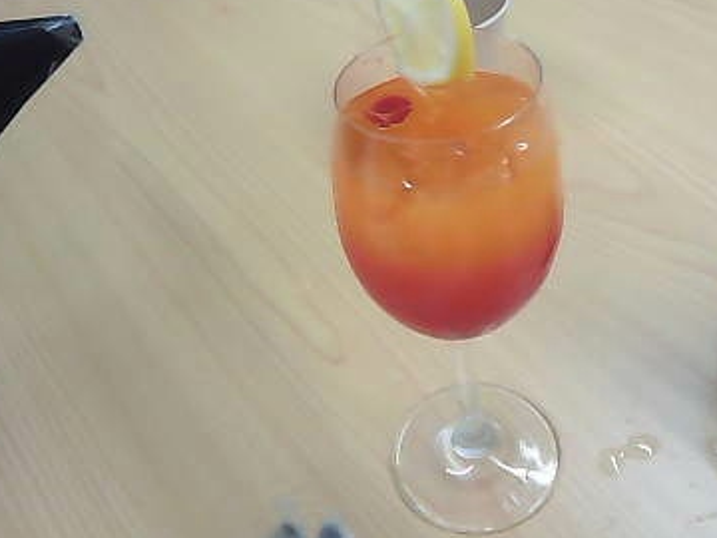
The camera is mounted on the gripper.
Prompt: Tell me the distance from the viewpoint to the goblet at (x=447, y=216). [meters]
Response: Approximately 0.266 m.

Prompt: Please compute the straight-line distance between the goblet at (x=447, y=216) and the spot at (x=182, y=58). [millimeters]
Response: roughly 485 mm

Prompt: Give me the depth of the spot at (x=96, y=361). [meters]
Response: It's 0.487 m away.

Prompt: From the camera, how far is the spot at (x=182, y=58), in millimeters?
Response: That's 698 mm.

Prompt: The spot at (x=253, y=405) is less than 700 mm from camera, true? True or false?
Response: True

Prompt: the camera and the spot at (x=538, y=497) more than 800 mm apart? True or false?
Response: False

